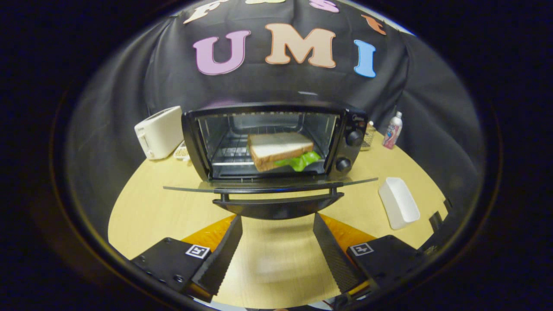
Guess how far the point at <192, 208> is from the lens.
roughly 9.3 inches
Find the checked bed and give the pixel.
not visible
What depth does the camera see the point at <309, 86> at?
roughly 23.4 inches
